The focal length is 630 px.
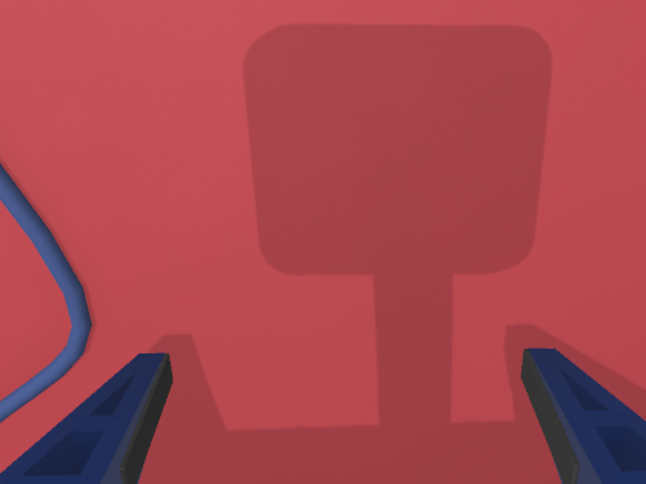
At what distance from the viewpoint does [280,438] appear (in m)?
0.14

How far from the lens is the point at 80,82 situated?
3.90 inches

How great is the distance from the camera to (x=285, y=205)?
11.1cm

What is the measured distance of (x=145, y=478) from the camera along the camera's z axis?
142 mm

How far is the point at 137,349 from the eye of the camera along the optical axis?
0.410 ft

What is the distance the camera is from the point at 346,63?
0.325 ft

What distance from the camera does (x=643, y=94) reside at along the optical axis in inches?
4.07
